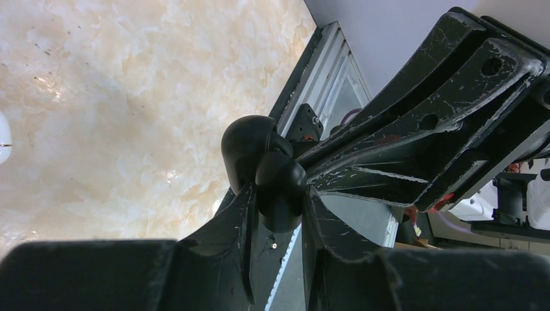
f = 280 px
**Question:** Report the point-to-point distance between the surface at [312, 265] and the surface at [346, 100].
[a] 110 centimeters [b] 54 centimeters
**Answer:** b

**Question:** Report the point-to-point distance between the surface at [270, 145] and the surface at [104, 293].
[a] 2 centimeters [b] 3 centimeters [c] 10 centimeters [d] 6 centimeters
**Answer:** c

**Question:** Report the point-to-point distance between the surface at [327, 149] and the surface at [10, 175].
[a] 23 centimeters [b] 37 centimeters
**Answer:** a

**Question:** What is the depth value of the surface at [104, 293]?
[a] 2 centimeters [b] 3 centimeters
**Answer:** b

**Question:** Tell me how far into the scene the surface at [10, 175] sits, measured from the camera.
[a] 14 centimeters [b] 20 centimeters
**Answer:** b

**Question:** does the camera sit more than 20 centimeters from the surface at [312, 265]
[a] No [b] Yes
**Answer:** a

**Question:** depth check: the surface at [270, 145] vs the surface at [382, 285], which is farther
[a] the surface at [382, 285] [b] the surface at [270, 145]
**Answer:** b

**Question:** Which is farther away in this picture, the surface at [327, 149] or the surface at [346, 100]?
[a] the surface at [327, 149] [b] the surface at [346, 100]
**Answer:** b

